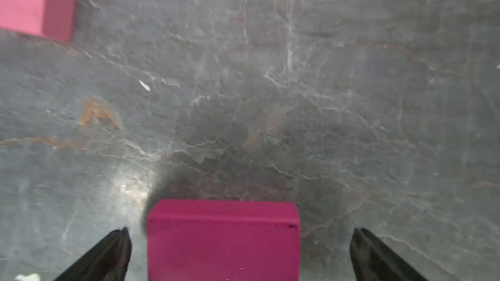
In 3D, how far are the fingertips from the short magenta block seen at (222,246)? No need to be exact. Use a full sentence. The straight-line distance between the gripper tips and the short magenta block seen at (222,246) is 1 cm.
